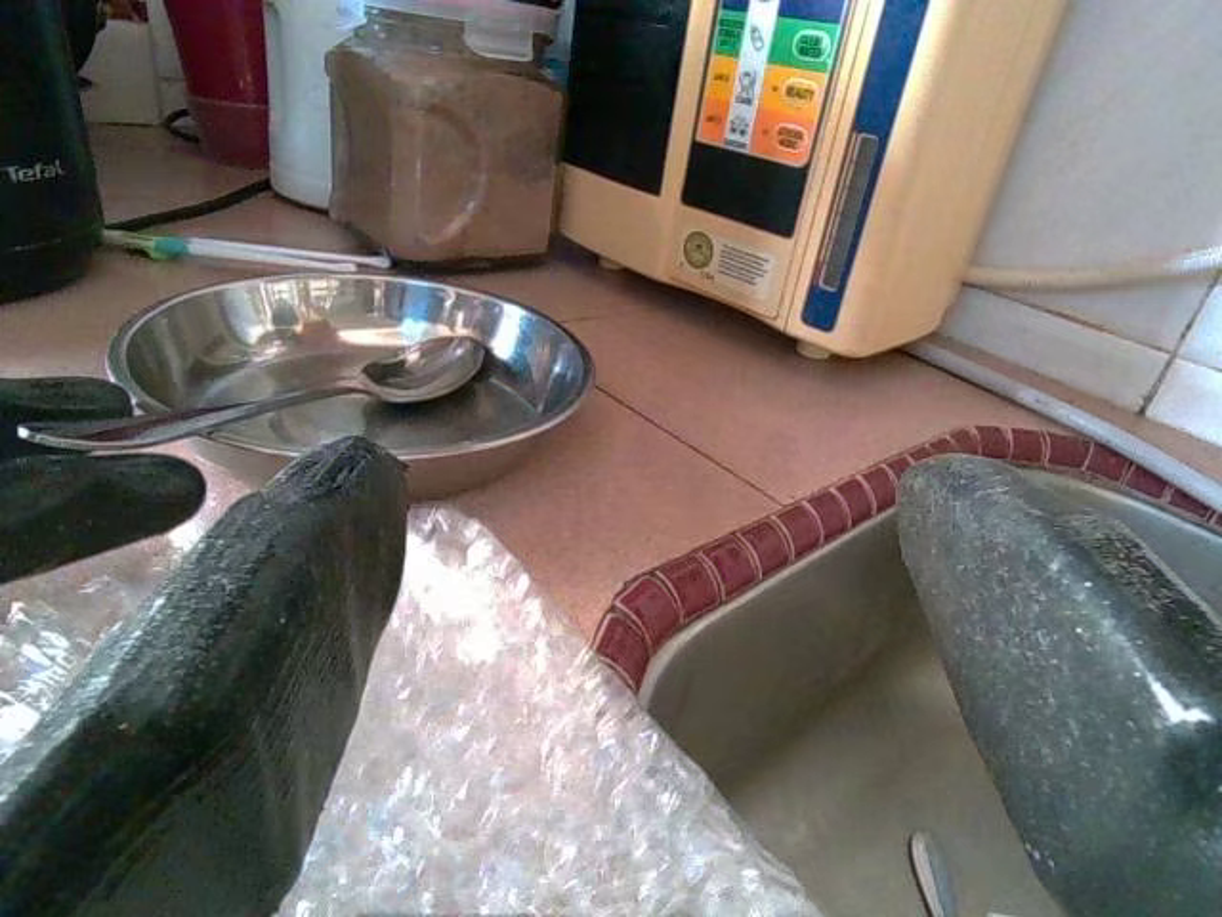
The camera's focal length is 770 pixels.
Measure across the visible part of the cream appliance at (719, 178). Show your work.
Physical span ≈ 23.2 cm
Edges: (566, 178), (997, 178)
Span in the image = 997 − 566 = 431 px
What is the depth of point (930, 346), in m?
0.428
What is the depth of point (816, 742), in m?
0.357
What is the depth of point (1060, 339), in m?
0.431
